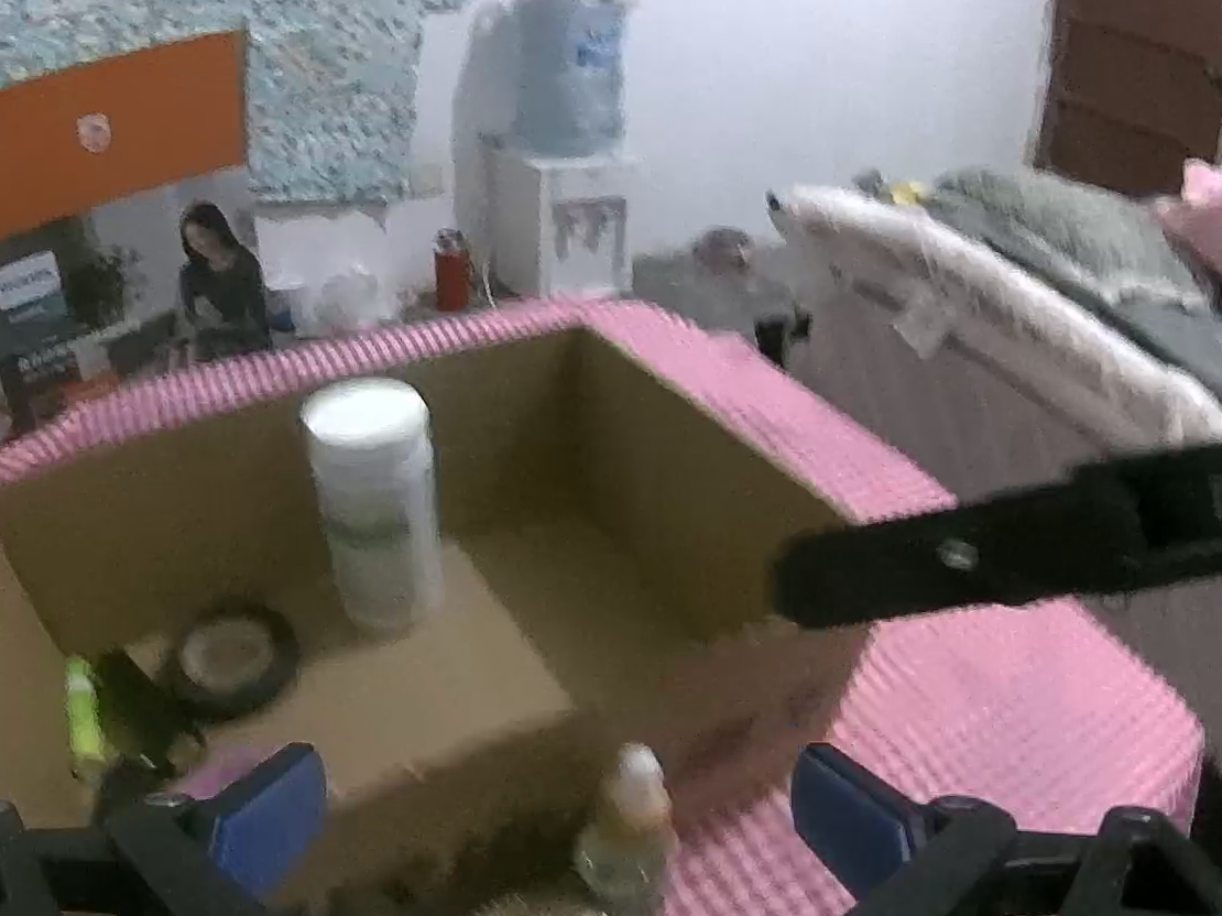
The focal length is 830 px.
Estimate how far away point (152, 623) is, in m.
0.37
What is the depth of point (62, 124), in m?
0.85
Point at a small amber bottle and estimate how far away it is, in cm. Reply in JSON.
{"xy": [626, 826], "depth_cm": 22.0}
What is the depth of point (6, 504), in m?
0.32
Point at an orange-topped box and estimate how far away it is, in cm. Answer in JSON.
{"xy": [96, 132], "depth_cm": 88.4}
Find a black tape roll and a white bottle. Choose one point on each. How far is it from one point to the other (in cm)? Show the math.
Black tape roll: pixel (233, 655), depth: about 35.9 cm
White bottle: pixel (377, 518), depth: about 34.2 cm
Offset in the image plane: about 9.5 cm
Depth offset = 35.9 - 34.2 = 1.7 cm
Total distance = sqrt(offset in the image plane^2 + depth offset^2) = sqrt(9.5^2 + 1.7^2) = 9.7 cm
